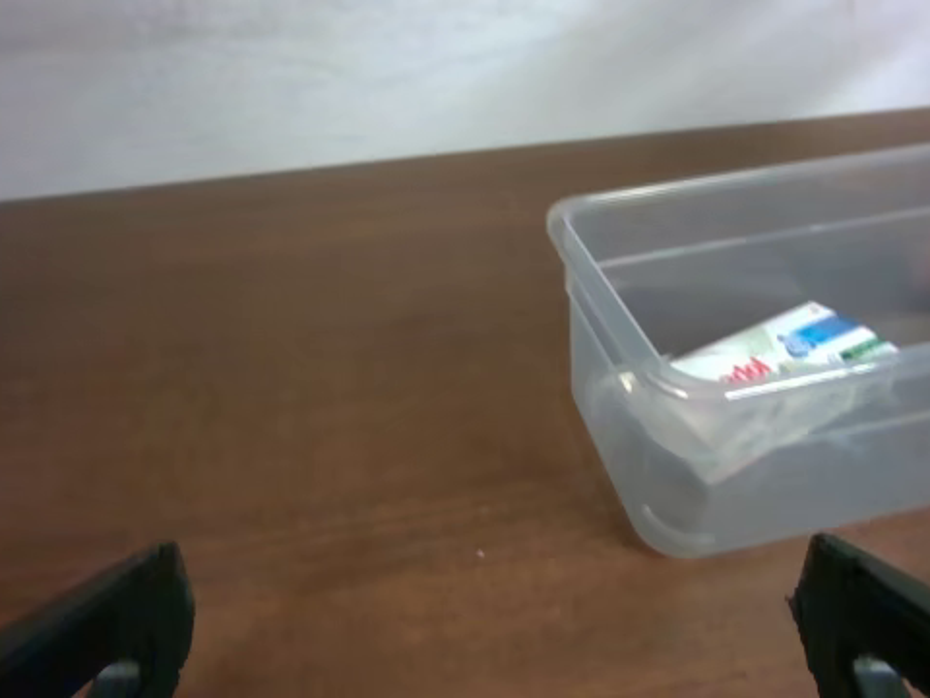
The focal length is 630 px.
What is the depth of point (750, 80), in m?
0.58
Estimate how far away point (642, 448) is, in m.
0.21
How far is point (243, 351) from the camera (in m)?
0.36
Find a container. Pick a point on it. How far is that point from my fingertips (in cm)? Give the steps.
Where the fingertips would meet: pixel (493, 573), depth ≈ 9.5 cm
Container: pixel (853, 233), depth ≈ 29.8 cm
Ahead = object depth - fingertip depth = 29.8 - 9.5 = 20.3 cm
Right of the fingertips ≈ 16.9 cm
Down from the fingertips ≈ -8.9 cm
Distance = √(ahead² + right² + down²) = √(20.3² + 16.9² + (-8.9)²) = 27.9 cm
